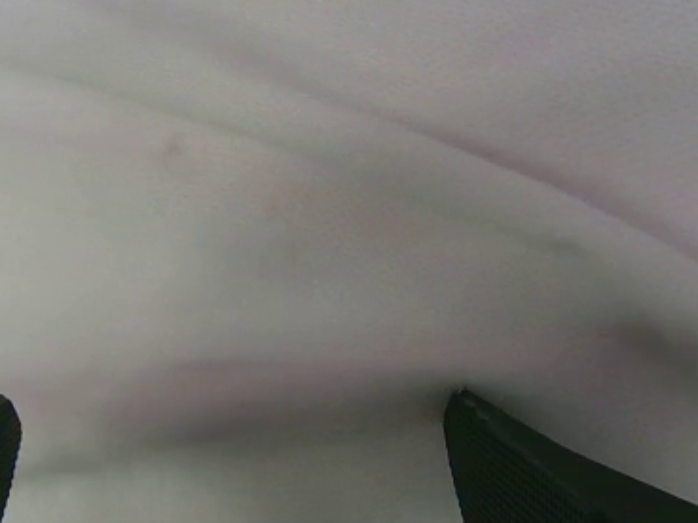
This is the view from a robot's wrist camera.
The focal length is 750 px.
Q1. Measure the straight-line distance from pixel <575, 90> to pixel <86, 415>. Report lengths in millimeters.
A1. About 136 millimeters apart.

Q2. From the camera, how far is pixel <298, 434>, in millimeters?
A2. Its depth is about 165 millimeters.

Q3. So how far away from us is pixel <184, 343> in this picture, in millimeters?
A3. About 172 millimeters.

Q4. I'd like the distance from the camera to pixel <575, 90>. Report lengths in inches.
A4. The depth is 5.5 inches.

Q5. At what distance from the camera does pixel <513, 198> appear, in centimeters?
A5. Somewhere near 14.5 centimeters.

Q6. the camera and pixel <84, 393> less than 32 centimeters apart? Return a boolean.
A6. true

